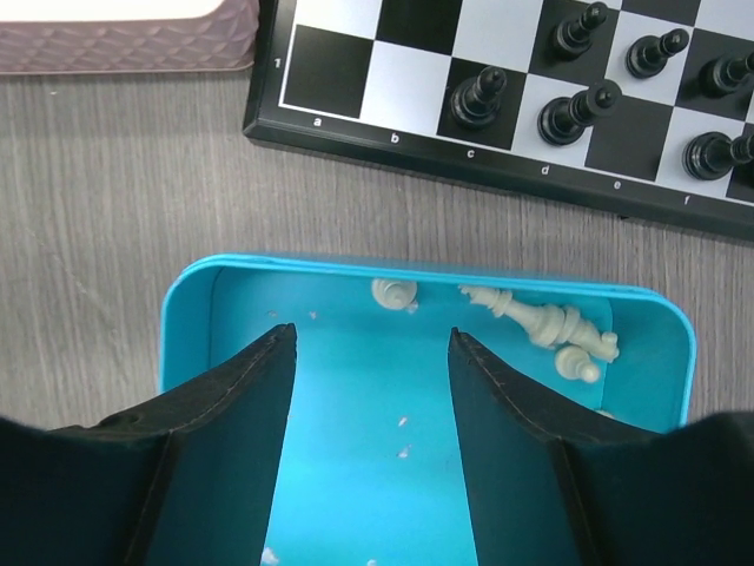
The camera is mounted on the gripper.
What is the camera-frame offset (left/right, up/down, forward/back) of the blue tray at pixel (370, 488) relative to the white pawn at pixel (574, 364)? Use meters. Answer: left: 0.092 meters, down: 0.061 meters, forward: 0.011 meters
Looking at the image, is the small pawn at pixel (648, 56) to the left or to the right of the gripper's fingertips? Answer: right
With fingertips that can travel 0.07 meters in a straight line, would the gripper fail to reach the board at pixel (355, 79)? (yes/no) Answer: yes
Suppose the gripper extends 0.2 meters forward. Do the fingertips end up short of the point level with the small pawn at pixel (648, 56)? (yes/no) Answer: no
